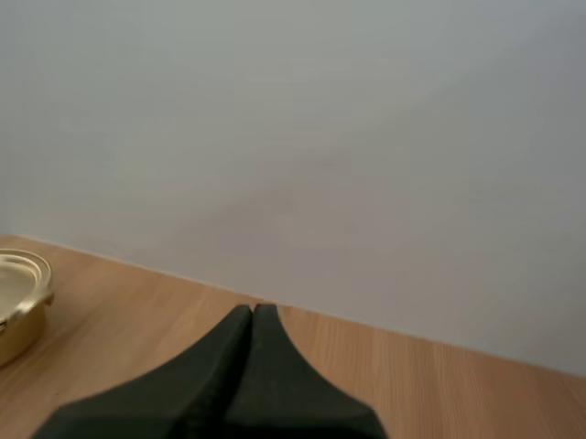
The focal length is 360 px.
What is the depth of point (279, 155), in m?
0.44
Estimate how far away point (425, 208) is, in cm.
42.4
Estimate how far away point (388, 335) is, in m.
0.49
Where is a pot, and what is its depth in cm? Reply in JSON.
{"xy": [14, 334], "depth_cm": 37.8}
